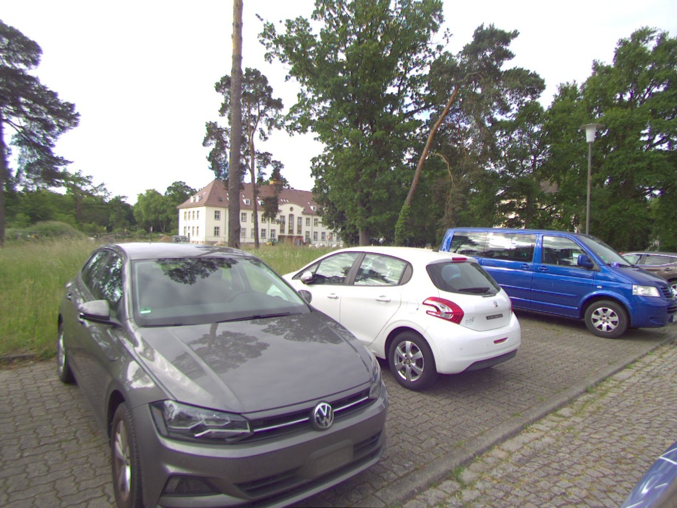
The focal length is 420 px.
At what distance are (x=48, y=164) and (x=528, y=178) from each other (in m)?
45.7

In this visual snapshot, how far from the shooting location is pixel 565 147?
151 ft

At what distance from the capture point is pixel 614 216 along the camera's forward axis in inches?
1873

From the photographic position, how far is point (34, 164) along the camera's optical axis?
121 feet

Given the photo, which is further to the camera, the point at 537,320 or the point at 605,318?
the point at 537,320

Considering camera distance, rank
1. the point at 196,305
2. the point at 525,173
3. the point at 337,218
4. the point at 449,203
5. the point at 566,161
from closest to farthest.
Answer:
the point at 196,305 → the point at 449,203 → the point at 525,173 → the point at 566,161 → the point at 337,218

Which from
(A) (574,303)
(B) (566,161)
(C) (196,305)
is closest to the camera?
(C) (196,305)

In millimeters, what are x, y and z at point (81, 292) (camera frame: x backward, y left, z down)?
(-3821, 2344, 339)

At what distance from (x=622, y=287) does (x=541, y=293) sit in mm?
1422

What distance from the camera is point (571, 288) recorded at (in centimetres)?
821

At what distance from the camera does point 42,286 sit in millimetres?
6038

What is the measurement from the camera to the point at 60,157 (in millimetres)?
38740

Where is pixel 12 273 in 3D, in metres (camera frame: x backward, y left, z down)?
(-8.72, 6.81, 0.39)

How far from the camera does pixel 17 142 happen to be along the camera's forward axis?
38.1 m

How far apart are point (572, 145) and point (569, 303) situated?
1714 inches

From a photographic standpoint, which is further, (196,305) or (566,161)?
(566,161)

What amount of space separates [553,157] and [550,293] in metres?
41.5

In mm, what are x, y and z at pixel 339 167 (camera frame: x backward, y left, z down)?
(-40177, -105, -8041)

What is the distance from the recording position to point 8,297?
6.61 metres

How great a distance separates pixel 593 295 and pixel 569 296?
0.43 metres

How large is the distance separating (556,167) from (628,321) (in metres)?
44.4

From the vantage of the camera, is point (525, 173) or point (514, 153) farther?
point (514, 153)

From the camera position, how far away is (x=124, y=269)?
319cm
